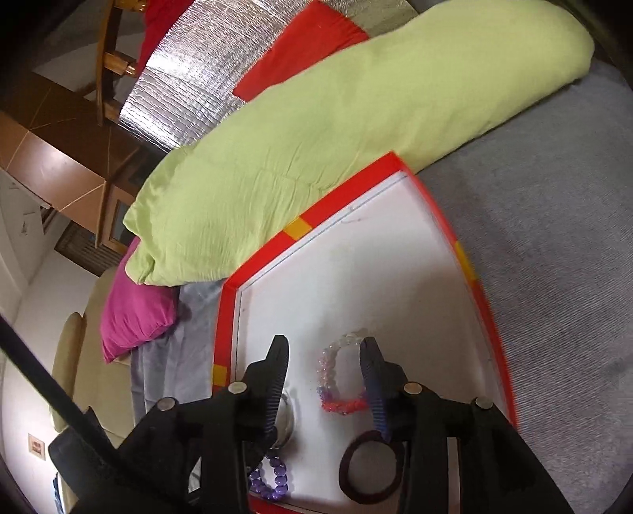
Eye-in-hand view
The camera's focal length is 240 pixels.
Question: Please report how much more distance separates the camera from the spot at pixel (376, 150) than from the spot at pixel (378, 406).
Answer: 11.3 centimeters

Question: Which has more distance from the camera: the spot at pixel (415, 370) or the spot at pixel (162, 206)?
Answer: the spot at pixel (162, 206)

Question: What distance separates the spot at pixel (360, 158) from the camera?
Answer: 20.4 centimeters

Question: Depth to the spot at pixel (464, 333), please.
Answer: 11.4 centimeters

